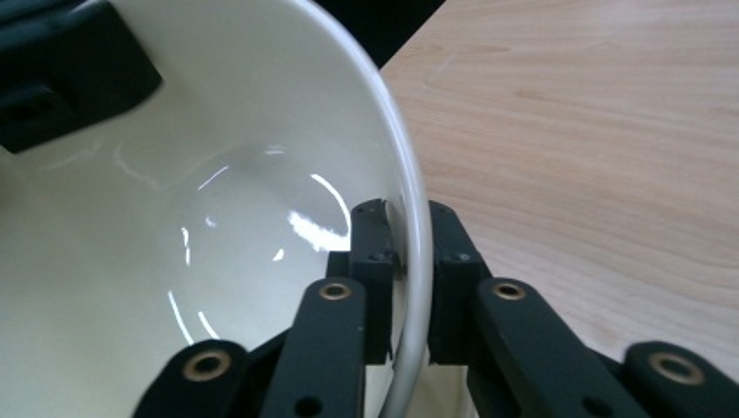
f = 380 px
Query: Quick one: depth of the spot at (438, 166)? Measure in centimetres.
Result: It's roughly 27.4cm from the lens.
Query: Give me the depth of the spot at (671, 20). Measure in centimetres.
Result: 26.4cm or so.
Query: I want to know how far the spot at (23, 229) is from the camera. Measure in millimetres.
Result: Maybe 147mm.
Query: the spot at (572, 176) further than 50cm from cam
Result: No
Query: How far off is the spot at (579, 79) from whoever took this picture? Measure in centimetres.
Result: Looks like 26.7cm.
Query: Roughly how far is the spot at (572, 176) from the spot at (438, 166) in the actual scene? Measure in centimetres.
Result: Best guess: 8.8cm.
